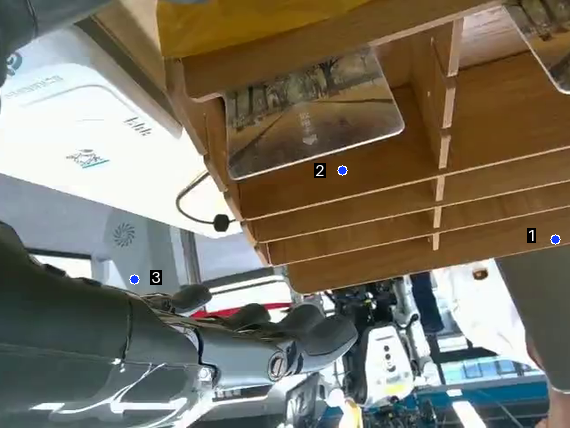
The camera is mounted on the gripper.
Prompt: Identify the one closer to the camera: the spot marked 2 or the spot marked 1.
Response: spot marked 2

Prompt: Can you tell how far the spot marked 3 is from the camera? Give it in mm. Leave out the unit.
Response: 1424

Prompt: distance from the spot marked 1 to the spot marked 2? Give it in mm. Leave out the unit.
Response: 146

